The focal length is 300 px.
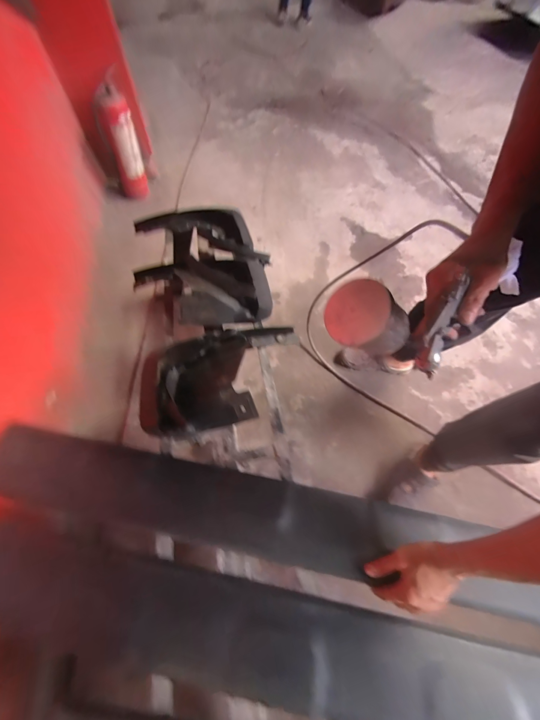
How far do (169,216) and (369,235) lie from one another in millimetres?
1019

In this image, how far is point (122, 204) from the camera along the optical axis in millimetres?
1577

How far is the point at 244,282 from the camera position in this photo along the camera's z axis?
78.6 centimetres

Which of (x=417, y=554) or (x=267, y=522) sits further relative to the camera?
(x=267, y=522)

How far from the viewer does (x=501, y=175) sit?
0.375 meters

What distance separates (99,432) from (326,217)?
1458mm

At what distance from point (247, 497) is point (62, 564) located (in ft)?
1.157

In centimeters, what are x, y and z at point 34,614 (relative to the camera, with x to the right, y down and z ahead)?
(-38.8, 41.9, 48.6)

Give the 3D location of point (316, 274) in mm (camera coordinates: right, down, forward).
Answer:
(213, -393, 1364)

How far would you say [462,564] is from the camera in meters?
0.410

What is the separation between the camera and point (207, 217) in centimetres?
94.8

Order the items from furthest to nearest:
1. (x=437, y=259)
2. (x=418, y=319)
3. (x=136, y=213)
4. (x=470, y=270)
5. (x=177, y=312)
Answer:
(x=136, y=213) → (x=437, y=259) → (x=418, y=319) → (x=177, y=312) → (x=470, y=270)

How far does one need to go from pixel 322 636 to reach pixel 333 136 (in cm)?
248.6

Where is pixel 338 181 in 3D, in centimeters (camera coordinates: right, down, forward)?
(40.4, -104.6, 172.9)

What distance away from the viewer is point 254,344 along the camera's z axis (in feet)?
2.425

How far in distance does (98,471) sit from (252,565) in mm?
359

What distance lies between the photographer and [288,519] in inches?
20.56

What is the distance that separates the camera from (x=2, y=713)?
1.890ft

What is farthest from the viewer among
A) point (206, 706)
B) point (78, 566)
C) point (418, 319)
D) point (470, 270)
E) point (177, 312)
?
point (418, 319)

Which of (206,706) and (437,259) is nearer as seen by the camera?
(206,706)

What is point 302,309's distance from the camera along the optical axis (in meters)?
1.246

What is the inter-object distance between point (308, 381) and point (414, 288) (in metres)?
0.673

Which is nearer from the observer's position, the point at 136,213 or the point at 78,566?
the point at 78,566
